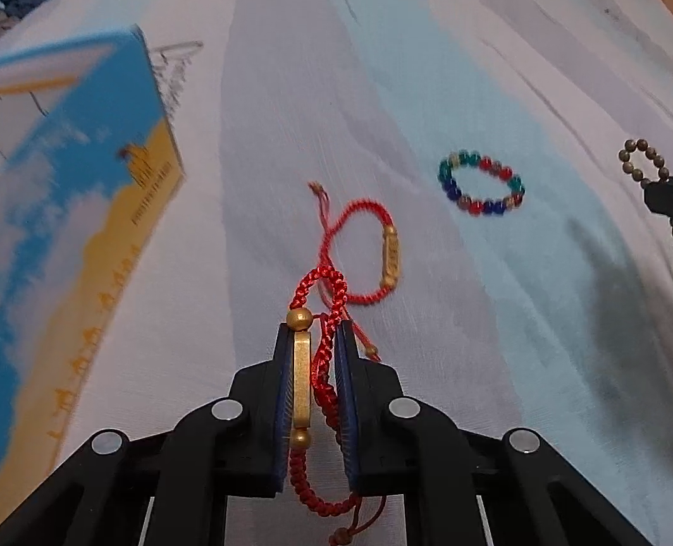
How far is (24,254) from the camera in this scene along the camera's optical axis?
12.3 centimetres

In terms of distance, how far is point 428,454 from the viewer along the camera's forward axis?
67 mm

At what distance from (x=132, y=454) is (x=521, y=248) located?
0.251 metres

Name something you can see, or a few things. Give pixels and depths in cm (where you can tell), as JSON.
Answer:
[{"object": "box", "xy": [1, 241], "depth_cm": 10.8}, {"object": "red braided bracelet", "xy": [321, 386]}, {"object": "thin red cord bracelet", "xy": [368, 247]}]

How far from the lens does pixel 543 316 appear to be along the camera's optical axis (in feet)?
0.721

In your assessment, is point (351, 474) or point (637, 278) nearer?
point (351, 474)

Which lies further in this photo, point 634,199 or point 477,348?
point 634,199

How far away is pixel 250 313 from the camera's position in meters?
0.207

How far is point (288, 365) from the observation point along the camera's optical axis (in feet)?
0.324

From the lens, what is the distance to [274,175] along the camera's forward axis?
0.264m

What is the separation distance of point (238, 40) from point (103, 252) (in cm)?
34.7

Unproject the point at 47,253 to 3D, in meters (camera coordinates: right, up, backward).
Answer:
(-0.127, 0.006, -0.138)

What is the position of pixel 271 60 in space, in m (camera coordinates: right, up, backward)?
(-0.068, 0.225, -0.366)

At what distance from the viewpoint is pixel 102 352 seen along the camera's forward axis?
187 mm

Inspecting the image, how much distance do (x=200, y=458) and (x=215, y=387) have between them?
0.424 ft

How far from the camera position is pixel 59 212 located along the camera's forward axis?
0.141 m

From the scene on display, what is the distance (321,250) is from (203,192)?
9.6 cm
